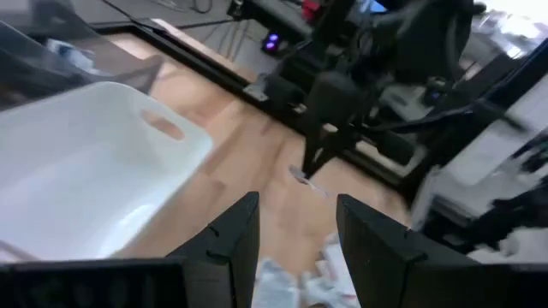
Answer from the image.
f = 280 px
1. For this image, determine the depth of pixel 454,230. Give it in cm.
I'd estimate 66.5 cm.
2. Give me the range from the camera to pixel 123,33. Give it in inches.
I'd estimate 22.9 in.
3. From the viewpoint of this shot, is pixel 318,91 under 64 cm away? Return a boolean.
true
